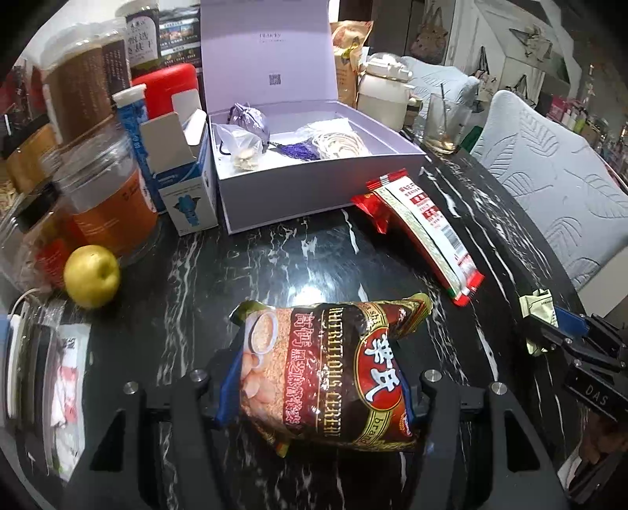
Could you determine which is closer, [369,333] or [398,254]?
[369,333]

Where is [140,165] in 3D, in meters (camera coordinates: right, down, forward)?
(-0.164, -0.095, 0.172)

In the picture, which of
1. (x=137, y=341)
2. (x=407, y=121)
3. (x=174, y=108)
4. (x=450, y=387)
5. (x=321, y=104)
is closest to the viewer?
(x=450, y=387)

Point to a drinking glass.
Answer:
[446,122]

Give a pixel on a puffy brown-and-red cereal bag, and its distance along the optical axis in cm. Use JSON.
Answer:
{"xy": [330, 373], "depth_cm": 7.1}

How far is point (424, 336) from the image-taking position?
6.26 inches

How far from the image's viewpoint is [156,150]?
0.136 meters

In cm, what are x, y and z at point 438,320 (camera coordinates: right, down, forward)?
(9.9, 4.3, 16.8)

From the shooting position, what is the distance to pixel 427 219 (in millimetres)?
197

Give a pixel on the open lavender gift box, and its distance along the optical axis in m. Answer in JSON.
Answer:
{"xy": [314, 188], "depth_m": 0.211}

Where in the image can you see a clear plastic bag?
(240, 145)

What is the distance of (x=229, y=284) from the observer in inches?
7.05

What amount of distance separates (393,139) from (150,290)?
32.0cm

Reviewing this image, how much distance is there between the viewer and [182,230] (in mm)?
202

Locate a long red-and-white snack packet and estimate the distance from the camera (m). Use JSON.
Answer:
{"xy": [424, 232], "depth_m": 0.190}

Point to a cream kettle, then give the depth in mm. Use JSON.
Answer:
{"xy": [383, 94], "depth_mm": 323}

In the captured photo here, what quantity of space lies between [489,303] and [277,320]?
201mm

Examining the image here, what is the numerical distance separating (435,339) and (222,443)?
162mm

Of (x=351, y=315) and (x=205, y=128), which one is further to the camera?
(x=205, y=128)

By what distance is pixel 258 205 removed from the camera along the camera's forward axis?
20.1 cm

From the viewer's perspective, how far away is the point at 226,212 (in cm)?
19.3

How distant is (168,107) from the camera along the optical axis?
18.9cm

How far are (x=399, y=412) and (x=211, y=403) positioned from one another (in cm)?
5.9
